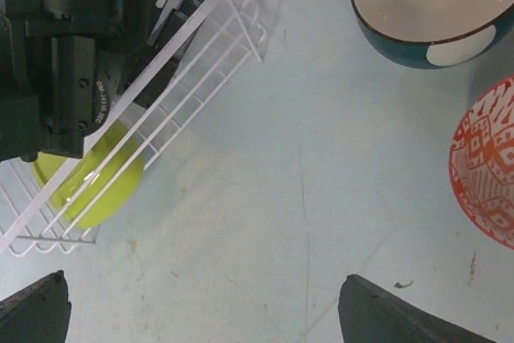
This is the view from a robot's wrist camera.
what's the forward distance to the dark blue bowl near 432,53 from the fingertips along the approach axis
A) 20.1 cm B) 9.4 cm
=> A
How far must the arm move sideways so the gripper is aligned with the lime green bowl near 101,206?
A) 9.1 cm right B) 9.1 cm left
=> B
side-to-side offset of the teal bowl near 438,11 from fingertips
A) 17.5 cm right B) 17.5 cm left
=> A
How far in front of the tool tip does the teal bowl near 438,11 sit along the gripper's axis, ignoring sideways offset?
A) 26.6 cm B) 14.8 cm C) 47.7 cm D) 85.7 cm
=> A
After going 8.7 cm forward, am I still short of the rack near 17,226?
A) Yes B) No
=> A
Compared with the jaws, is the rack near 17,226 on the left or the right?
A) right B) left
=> B
